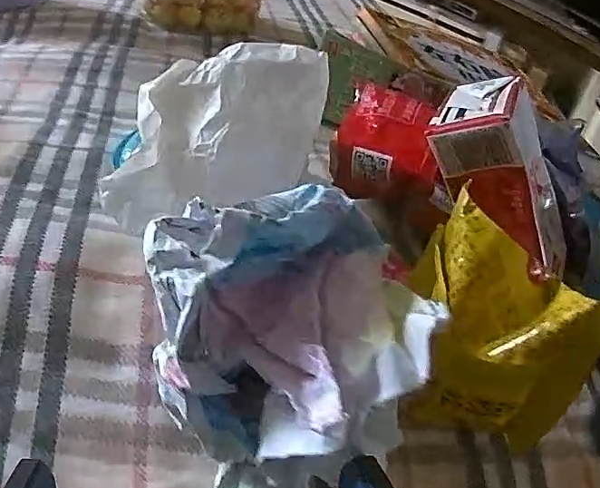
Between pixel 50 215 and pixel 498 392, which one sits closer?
pixel 498 392

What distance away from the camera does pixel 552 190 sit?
0.22m

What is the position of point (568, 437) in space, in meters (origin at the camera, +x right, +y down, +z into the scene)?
(0.104, 0.067, 0.183)

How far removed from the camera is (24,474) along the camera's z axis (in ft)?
0.29

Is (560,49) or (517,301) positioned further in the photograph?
(560,49)

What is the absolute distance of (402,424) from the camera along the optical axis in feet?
0.55

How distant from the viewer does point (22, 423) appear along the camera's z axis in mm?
128

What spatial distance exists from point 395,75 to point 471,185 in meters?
0.12

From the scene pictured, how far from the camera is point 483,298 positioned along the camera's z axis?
14.4 centimetres

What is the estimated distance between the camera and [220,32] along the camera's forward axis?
383 millimetres

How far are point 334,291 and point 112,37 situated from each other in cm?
28.8

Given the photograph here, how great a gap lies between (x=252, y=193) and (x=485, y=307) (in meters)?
0.08

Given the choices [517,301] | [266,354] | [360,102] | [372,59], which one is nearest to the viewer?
[266,354]

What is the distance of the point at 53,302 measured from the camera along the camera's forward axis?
0.514 feet

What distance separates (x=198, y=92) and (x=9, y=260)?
0.266 feet

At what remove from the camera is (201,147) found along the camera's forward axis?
16.9 cm

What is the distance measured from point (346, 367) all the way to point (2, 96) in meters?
0.23

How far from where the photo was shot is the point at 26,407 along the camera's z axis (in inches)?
5.19

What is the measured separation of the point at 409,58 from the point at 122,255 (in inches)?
10.52

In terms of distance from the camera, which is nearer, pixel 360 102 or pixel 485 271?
pixel 485 271

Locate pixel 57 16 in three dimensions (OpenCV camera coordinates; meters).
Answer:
(-0.166, -0.172, 0.355)

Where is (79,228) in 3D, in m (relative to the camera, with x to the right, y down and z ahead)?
(-0.076, -0.007, 0.182)

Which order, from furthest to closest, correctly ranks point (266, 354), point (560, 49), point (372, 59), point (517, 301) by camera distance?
1. point (560, 49)
2. point (372, 59)
3. point (517, 301)
4. point (266, 354)
